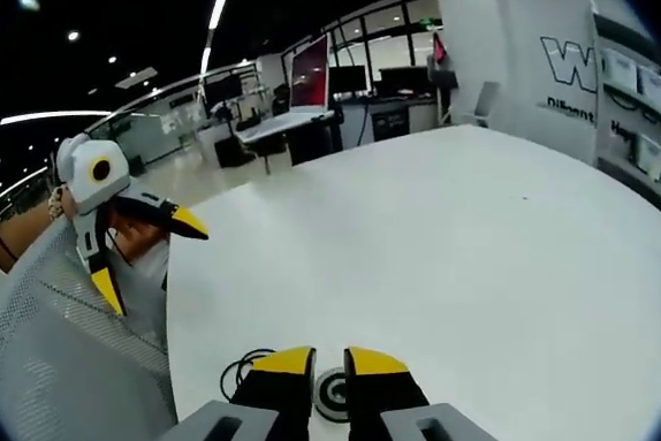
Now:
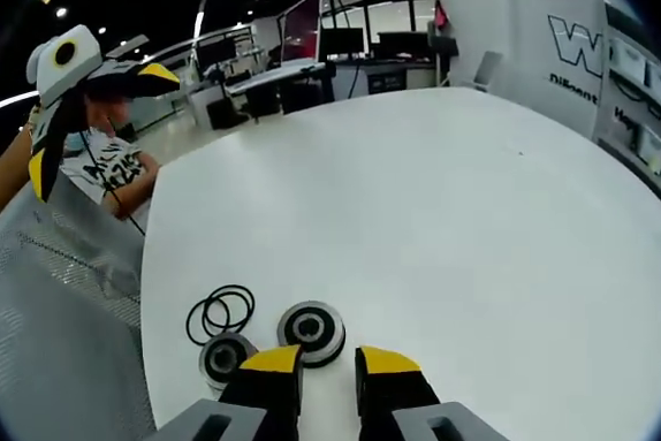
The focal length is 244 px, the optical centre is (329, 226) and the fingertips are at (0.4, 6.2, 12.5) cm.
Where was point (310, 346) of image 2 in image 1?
[337, 406]
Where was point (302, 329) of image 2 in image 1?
[334, 392]
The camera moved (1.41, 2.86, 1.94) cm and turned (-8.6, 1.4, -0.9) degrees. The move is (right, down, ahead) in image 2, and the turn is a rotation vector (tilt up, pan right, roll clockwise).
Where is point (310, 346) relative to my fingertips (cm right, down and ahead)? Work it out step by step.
In image 1: (337, 406)
Lens distortion: too large to triangulate
Depth by eye ≈ 13.1 cm
Right of the camera ≈ -1.1 cm
Down from the camera ≈ 7.0 cm
From the fingertips = (right, down, depth) - fingertips = (-1.1, 7.0, 13.1) - (0.4, 6.2, 12.5) = (-1.5, 0.8, 0.6) cm
Is that point where the fingertips would close? maybe
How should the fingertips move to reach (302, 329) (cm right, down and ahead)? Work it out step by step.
In image 1: (334, 392)
Lens distortion: too large to triangulate
Depth by eye ≈ 13.9 cm
Right of the camera ≈ -1.7 cm
Down from the camera ≈ 6.3 cm
From the fingertips = (right, down, depth) - fingertips = (-1.7, 6.3, 13.9) - (0.4, 6.2, 12.5) = (-2.1, 0.1, 1.4) cm
Is that point where the fingertips would close? maybe
